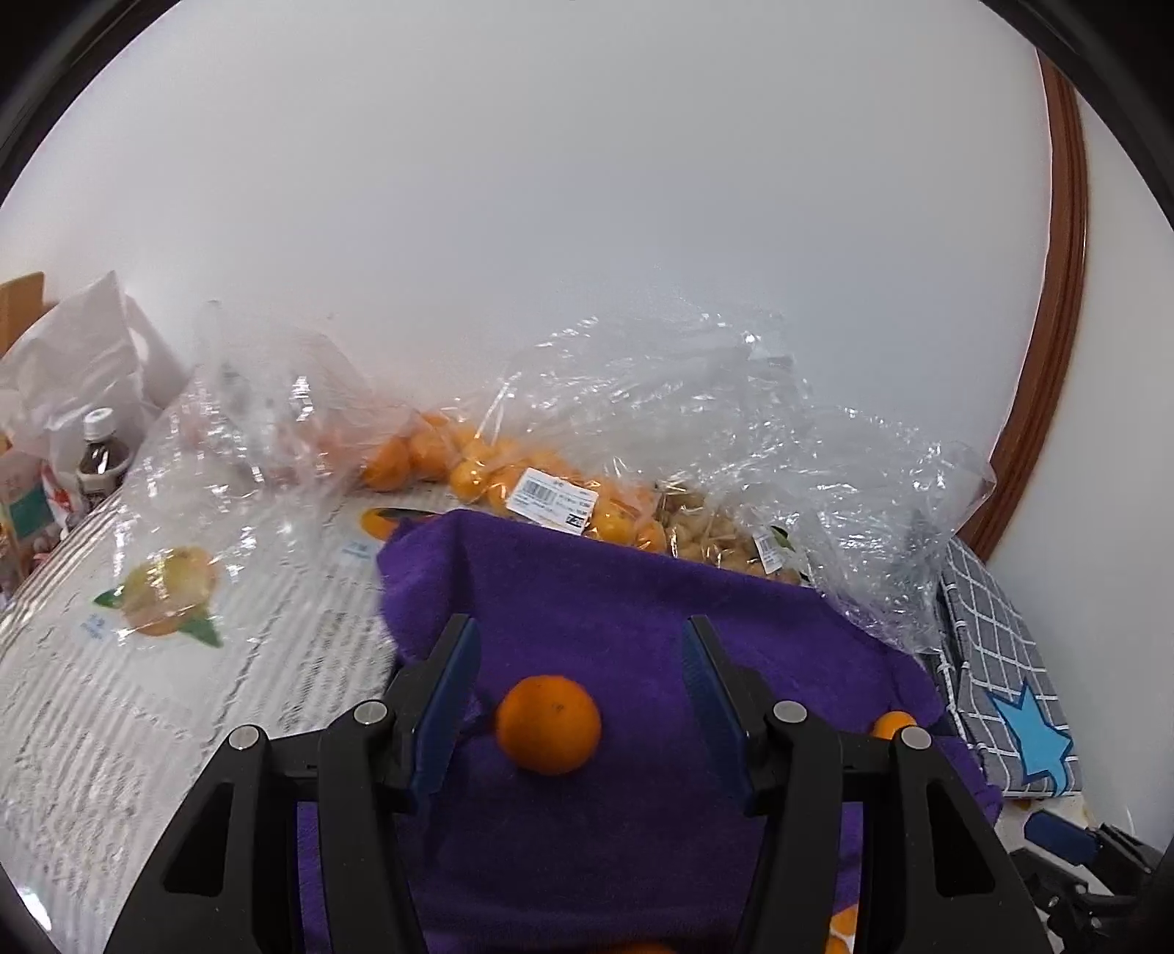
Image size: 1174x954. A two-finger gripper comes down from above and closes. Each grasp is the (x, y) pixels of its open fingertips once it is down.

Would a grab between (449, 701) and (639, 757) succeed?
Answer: Yes

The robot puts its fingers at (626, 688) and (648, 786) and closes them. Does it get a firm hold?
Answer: No

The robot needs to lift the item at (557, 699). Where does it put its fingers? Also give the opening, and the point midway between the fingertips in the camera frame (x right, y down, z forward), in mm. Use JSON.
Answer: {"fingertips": [[459, 779], [611, 707]], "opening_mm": 80, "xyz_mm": [-15, 96, 168]}

